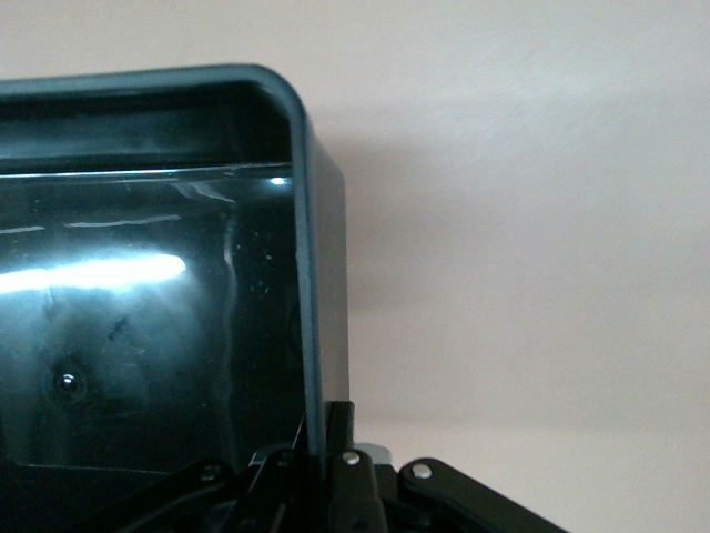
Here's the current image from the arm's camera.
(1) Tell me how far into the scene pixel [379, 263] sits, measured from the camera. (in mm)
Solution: Around 343 mm
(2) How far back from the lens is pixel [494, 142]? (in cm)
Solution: Around 30.8 cm
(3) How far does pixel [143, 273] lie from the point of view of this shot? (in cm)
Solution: Around 22.0 cm
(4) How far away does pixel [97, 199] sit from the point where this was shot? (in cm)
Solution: Around 21.3 cm
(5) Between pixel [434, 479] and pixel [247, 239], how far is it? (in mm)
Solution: Around 144 mm
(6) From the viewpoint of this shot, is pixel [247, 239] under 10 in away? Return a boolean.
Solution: True
